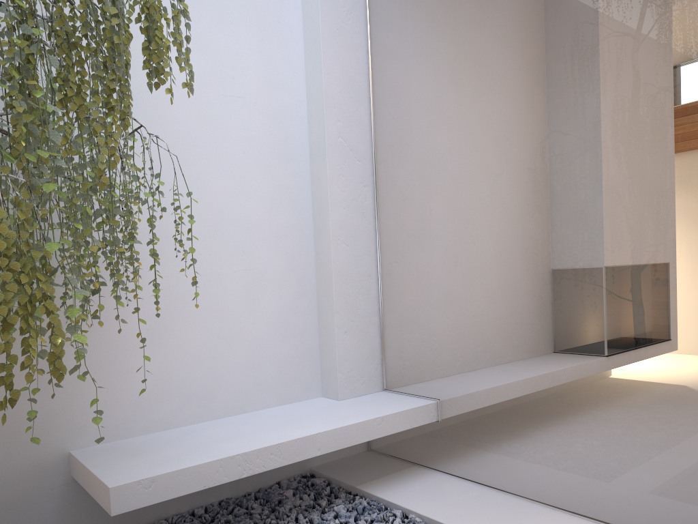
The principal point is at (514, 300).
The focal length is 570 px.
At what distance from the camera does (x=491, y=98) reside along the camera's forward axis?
2621 millimetres

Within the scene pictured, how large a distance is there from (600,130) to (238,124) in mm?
1889

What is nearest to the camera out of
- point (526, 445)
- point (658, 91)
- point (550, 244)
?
point (658, 91)

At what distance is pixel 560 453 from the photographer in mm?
2472

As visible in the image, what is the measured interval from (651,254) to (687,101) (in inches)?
21.3

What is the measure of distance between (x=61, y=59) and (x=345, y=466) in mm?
2325

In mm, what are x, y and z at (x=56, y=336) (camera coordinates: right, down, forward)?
(-1060, 82, 1339)

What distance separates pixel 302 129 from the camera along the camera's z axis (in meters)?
3.17

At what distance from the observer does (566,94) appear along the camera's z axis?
2.33 m

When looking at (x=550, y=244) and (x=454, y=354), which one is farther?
(x=454, y=354)

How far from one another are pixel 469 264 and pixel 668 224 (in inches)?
41.9

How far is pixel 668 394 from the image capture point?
82.8 inches

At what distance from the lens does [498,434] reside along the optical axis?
273 centimetres

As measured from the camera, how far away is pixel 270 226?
305 cm

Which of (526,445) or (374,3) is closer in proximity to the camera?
(526,445)

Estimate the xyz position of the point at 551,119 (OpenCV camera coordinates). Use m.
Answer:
(0.16, -0.76, 2.39)

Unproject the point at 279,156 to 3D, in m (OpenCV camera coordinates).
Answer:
(-1.25, -0.77, 3.08)

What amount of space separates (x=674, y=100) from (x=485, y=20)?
1086 millimetres

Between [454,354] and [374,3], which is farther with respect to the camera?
[374,3]

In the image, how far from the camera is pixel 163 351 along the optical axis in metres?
2.69

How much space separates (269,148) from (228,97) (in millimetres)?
304

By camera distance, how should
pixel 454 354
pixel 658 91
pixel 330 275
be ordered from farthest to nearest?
1. pixel 330 275
2. pixel 454 354
3. pixel 658 91

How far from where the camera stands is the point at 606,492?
2320mm
